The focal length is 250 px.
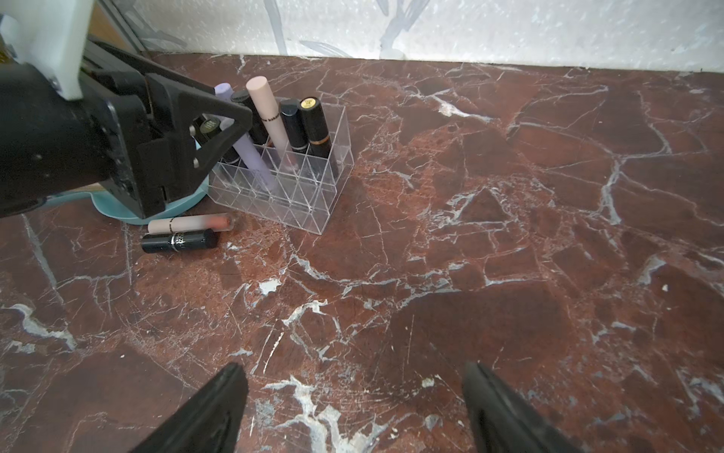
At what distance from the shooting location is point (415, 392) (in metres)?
0.188

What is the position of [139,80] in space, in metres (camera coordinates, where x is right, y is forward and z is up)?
(-0.116, 0.138, 0.075)

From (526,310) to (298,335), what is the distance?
189 mm

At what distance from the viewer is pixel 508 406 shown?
71 millimetres

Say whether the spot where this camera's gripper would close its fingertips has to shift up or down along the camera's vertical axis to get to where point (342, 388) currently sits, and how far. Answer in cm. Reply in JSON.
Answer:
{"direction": "down", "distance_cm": 6.4}

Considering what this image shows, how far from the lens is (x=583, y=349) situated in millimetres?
186

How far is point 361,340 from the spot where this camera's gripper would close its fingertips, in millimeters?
121

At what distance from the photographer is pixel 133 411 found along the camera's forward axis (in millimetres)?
208

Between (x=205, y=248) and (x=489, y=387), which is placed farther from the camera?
(x=205, y=248)

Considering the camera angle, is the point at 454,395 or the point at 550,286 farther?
the point at 550,286

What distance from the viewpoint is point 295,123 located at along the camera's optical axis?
0.740 feet

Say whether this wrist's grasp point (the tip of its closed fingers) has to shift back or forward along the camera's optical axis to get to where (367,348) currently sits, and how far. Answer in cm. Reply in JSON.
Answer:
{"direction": "forward", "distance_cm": 11.2}

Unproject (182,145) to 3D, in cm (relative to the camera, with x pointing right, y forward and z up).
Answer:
(-10.2, 15.2, 4.6)

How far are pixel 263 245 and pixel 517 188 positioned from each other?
0.880 feet

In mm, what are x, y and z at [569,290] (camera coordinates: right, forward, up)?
(176, 207, -47)

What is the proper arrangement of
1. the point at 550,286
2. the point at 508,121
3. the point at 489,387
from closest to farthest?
the point at 489,387
the point at 550,286
the point at 508,121

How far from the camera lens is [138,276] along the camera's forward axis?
272mm

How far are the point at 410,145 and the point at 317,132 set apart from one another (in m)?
0.133

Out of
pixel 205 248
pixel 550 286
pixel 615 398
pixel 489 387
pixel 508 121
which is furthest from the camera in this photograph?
pixel 508 121

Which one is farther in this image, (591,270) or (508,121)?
(508,121)

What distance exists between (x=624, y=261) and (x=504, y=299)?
10.5 centimetres

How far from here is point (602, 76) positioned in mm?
319

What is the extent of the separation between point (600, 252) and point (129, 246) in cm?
47.7

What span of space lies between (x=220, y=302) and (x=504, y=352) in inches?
9.77

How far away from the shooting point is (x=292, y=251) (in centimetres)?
26.0

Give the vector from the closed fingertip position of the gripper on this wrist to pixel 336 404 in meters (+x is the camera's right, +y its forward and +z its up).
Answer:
(-0.014, 0.096, -0.073)

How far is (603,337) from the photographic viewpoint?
18.8 centimetres
